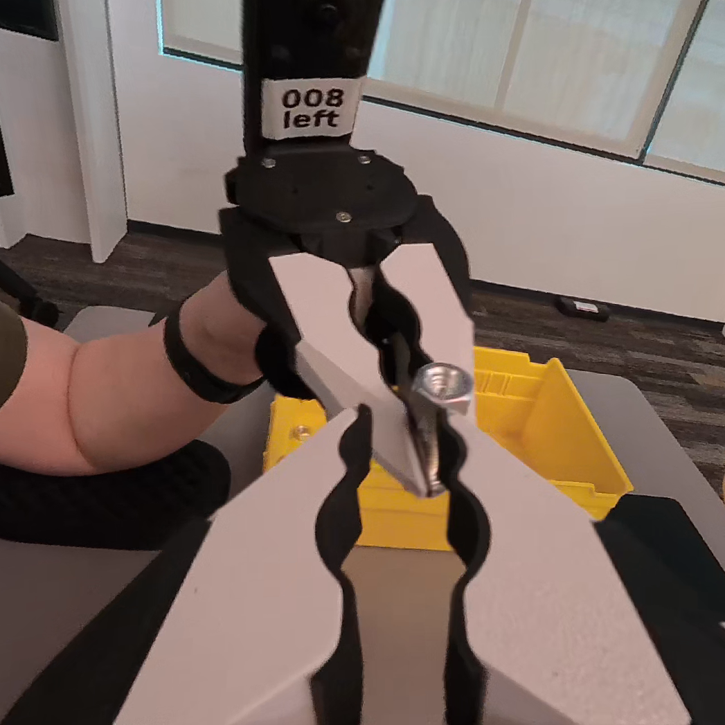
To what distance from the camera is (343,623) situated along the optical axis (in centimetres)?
7.1

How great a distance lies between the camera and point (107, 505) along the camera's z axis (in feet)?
1.445

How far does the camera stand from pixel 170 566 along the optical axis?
0.278 feet

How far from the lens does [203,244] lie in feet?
9.703

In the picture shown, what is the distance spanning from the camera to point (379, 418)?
6.83 inches

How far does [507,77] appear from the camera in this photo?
2.752 m

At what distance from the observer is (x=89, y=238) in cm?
273.1

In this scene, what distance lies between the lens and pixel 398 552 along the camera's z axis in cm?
46.0

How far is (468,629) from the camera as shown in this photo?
6.9 cm
